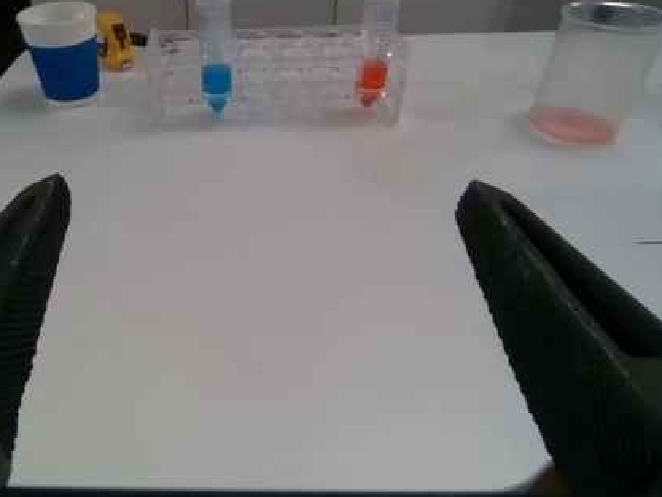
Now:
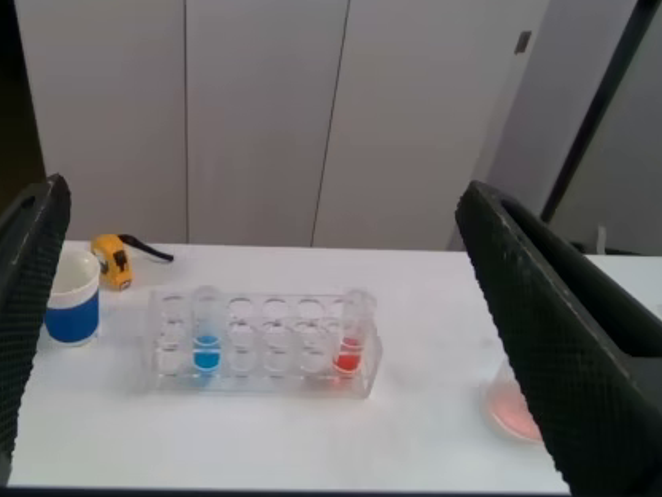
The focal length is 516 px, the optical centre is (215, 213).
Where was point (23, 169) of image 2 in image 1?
hidden
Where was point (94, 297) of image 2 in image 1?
[91, 48]
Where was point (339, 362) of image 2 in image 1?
[363, 78]
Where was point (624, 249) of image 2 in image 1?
hidden
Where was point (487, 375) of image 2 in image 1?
[522, 108]
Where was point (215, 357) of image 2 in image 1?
[227, 80]
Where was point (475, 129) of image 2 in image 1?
out of view
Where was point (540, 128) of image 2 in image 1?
out of view
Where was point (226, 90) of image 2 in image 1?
out of view
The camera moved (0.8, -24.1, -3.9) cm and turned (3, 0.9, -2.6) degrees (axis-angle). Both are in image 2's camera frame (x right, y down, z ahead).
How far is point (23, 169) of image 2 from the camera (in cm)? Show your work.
Same point in image 1: hidden, so can't triangulate
Depth ≈ 238.1 cm
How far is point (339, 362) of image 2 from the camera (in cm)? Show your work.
Same point in image 1: (363, 78)
Lens distortion: small
Without the rotation = (363, 78) rotated by (-3, -0.9, 2.6) degrees = (358, 114)
Disparity in y = 114 - 362 = -248 px
Pixels from centre = 114 - 213 = -99 px
Depth = (focal length * move down - pixels from centre * move ahead) / disparity = (516 * (-24.1) - (-99) * (-3.9)) / (-248) = (-12435.6 - 386.1) / (-248) = -12821.7 / (-248) = 51.7 cm
